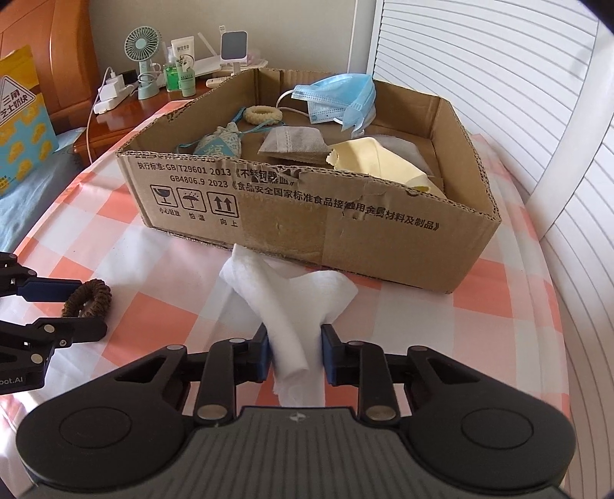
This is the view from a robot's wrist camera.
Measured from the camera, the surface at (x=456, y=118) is 230 millimeters away.
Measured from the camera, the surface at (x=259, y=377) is 93 millimeters away.
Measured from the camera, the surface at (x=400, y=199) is 137 millimeters away.
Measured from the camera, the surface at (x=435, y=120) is 302 millimeters away.
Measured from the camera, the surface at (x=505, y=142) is 334 millimeters away.
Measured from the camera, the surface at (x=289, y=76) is 314 millimeters away.
